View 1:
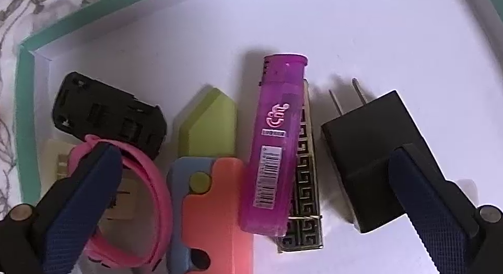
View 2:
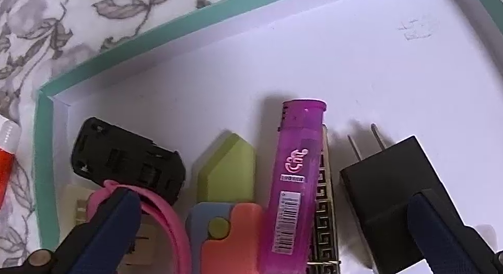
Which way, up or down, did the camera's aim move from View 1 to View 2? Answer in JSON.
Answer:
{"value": "up"}
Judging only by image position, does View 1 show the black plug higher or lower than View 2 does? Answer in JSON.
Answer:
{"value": "higher"}
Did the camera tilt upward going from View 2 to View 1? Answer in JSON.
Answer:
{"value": "no"}
